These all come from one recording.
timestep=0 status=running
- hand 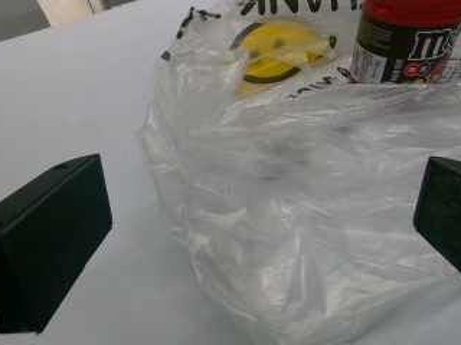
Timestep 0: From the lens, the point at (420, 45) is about 0.195 metres away.
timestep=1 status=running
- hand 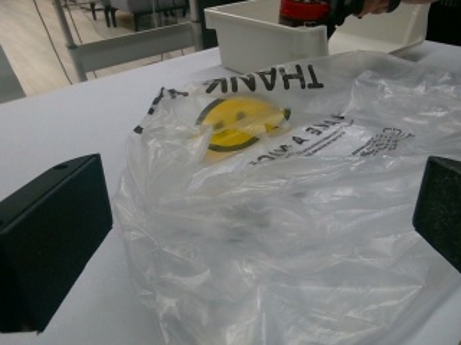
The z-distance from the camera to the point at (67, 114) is 0.380 metres.
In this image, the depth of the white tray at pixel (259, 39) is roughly 0.382 metres.
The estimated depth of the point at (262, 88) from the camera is 0.302 metres.
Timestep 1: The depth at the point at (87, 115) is 0.376 metres.
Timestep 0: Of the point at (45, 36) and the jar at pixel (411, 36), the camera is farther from the point at (45, 36).
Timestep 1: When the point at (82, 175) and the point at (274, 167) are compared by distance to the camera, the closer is the point at (82, 175).
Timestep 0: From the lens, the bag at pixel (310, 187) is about 0.182 metres away.
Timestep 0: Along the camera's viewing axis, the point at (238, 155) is 0.187 metres out.
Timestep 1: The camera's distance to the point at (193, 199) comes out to 0.192 metres.
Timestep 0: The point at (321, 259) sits 0.150 metres from the camera.
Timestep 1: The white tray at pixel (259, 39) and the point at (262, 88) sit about 0.115 metres from each other.
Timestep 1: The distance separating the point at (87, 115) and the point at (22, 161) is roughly 0.095 metres.
